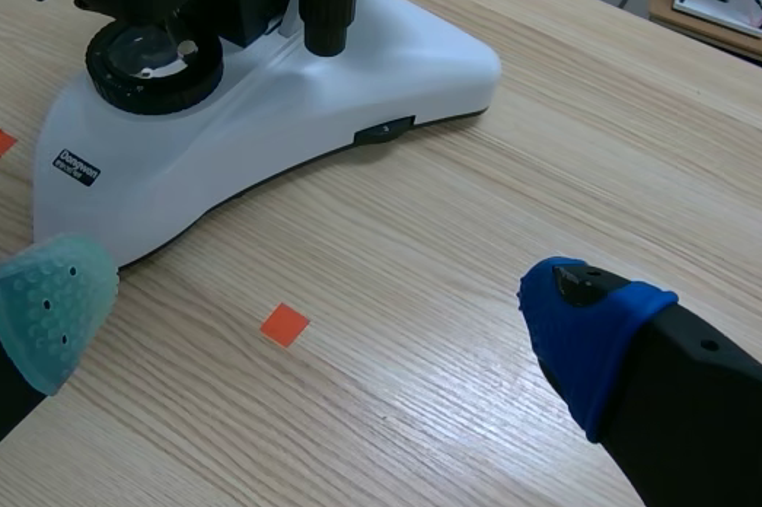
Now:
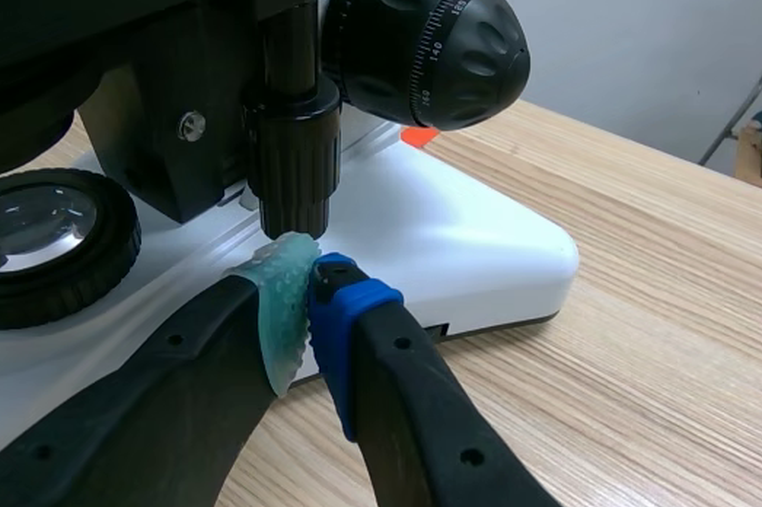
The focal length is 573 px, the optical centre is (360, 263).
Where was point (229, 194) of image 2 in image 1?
[271, 26]
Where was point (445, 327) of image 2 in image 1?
[412, 118]
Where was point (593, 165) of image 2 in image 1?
[518, 1]
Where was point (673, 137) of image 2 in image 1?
out of view
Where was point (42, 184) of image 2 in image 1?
[154, 23]
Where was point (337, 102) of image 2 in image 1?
out of view
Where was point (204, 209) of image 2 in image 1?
[257, 36]
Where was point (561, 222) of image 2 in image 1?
[491, 46]
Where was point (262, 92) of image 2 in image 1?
out of view
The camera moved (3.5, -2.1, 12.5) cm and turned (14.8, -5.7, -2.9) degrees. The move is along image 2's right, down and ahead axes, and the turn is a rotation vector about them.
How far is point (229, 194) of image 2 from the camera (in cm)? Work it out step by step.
Match in image 1: (271, 26)
Lens distortion: small
Without the rotation = (271, 26) rotated by (-14.8, 5.7, 2.9) degrees = (341, 185)
Parallax in x = 341 - 229 = 112 px
Pixels from centre = 341 - 360 = -19 px
Depth = (focal length · move right - pixels from centre · move ahead) / parallax = (573 · 3.5 - (-19) · 12.5) / 112 = (2005.5 - (-237.5)) / 112 = 2243 / 112 = 20.0 cm
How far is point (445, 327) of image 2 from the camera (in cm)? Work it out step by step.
Match in image 1: (412, 118)
Lens distortion: small
Without the rotation = (412, 118) rotated by (-14.8, 5.7, 2.9) degrees = (471, 272)
Parallax in y = 272 - 327 = -55 px
Pixels from centre = 272 - 263 = 9 px
Depth = (focal length · move down - pixels from centre · move ahead) / parallax = (573 · (-2.1) - 9 · 12.5) / (-55) = (-1203.3 - 112.5) / (-55) = -1315.8 / (-55) = 23.9 cm
